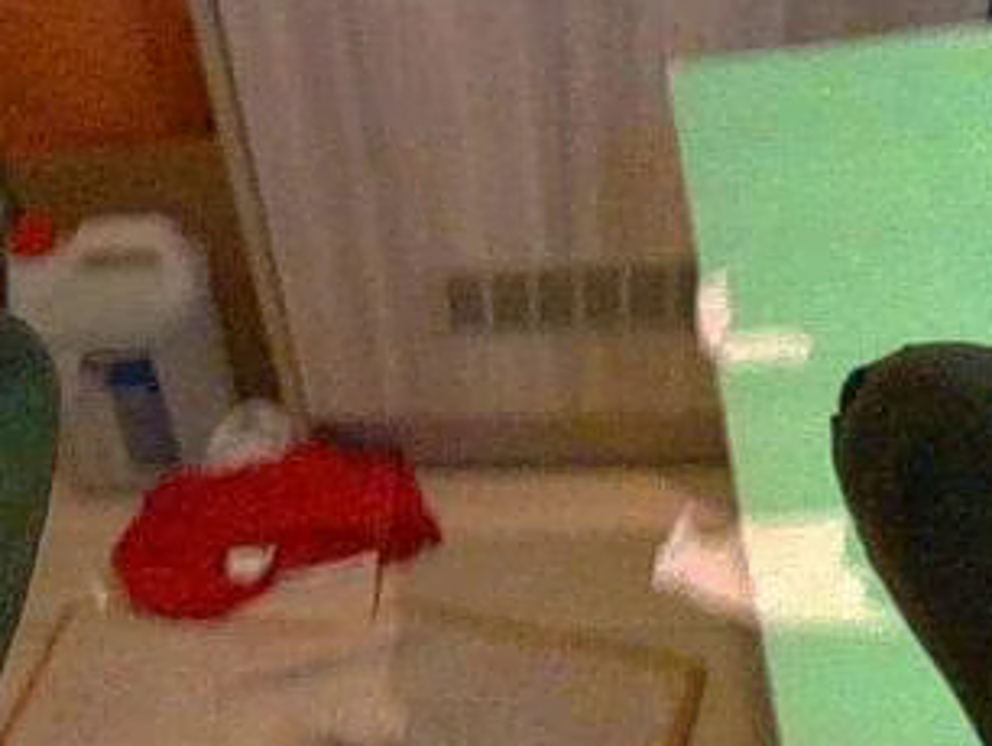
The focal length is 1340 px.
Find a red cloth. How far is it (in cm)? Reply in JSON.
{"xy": [322, 501], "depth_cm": 109.9}
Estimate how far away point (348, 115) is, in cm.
96.0
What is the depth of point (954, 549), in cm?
9.1
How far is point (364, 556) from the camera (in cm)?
109.3
